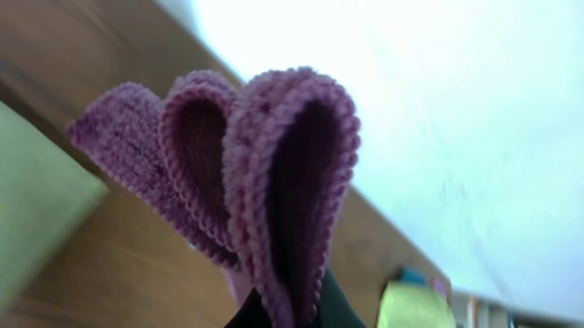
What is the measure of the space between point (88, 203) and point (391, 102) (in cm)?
34.4

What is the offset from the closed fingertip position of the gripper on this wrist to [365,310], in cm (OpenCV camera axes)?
(12.9, 22.8, 43.2)

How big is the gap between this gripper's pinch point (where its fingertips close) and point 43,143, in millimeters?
185

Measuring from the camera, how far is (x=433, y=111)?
38.6cm

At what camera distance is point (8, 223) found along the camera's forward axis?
0.164 metres

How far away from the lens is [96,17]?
235 mm

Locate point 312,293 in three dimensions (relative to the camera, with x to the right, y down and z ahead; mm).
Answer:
(4, 29, 67)

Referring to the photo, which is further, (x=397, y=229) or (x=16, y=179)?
(x=397, y=229)

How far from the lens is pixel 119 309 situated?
0.230 m

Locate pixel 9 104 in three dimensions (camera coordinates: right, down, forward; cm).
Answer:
(-18.6, -3.9, 19.2)

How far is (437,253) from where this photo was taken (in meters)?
0.801

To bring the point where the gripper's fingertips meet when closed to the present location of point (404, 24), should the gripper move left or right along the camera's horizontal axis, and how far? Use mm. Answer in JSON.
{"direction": "right", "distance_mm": 112}

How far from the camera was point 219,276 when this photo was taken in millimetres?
303

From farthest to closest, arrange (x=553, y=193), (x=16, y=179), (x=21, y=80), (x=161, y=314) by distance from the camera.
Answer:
(x=553, y=193), (x=161, y=314), (x=21, y=80), (x=16, y=179)

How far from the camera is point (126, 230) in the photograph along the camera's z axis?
0.240m

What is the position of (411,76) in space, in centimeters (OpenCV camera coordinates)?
(13.9, -10.3, 34.7)

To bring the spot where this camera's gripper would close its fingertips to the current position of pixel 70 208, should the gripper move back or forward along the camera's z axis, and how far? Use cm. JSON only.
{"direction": "forward", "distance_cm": 9.7}

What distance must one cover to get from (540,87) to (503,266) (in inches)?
26.95

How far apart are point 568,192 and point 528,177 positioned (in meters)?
0.086

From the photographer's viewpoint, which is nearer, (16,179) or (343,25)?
(16,179)

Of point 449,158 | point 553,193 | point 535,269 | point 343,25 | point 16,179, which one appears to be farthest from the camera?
point 535,269

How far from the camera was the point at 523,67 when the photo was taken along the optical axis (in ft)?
1.033

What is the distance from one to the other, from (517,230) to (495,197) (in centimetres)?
16.8

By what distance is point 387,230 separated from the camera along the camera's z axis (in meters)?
0.629

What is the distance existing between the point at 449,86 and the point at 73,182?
0.381 metres

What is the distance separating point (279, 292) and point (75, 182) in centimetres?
19.3
